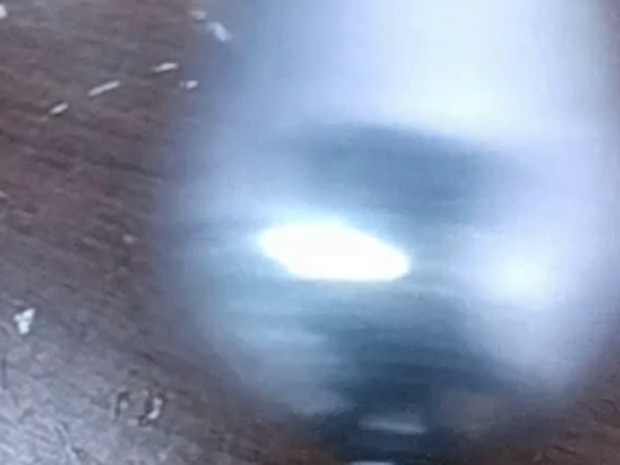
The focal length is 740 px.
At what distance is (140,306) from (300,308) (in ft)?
0.07

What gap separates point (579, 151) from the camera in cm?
10.0

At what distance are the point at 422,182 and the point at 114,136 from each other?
4.4cm

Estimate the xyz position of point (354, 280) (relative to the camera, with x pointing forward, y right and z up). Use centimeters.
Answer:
(10.0, 0.6, -0.6)

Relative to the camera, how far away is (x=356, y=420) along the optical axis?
0.324ft

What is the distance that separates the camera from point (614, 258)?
99mm

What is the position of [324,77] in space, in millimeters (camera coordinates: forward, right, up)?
(102, 2, 22)

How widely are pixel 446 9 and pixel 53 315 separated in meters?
0.07

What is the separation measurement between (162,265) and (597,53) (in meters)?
0.07

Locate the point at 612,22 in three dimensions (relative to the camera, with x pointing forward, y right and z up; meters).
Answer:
(0.101, 0.045, 0.031)

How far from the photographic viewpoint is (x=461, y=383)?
0.323ft

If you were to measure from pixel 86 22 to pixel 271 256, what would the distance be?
45 millimetres

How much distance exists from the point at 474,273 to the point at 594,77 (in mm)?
34

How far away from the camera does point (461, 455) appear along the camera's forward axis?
0.321 feet

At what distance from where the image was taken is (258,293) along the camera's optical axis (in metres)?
0.10

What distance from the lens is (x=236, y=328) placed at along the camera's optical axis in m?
0.10

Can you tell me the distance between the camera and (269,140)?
0.10m

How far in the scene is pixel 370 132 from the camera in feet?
0.33
